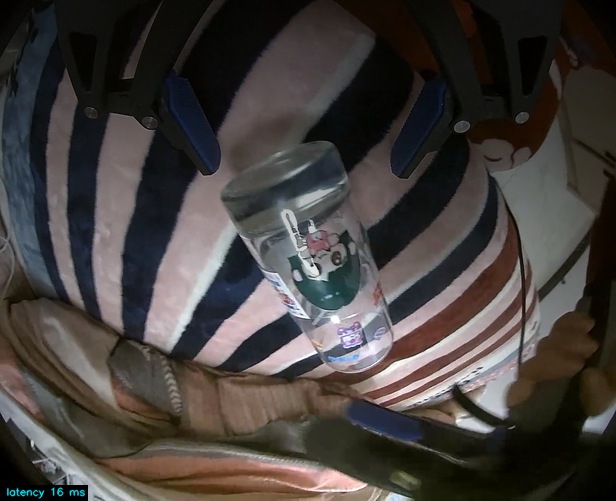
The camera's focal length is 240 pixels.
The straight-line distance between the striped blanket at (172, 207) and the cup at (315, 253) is 9.4cm.
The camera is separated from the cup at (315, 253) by 9.6cm.
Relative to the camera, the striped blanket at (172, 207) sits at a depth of 12.7cm.
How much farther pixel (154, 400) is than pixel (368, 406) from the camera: 8.8cm.
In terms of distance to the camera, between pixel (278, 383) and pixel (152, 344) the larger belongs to pixel (278, 383).
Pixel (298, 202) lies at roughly 8.8cm from the camera.
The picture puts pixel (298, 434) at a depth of 21.7cm.
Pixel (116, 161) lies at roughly 10.2cm from the camera.
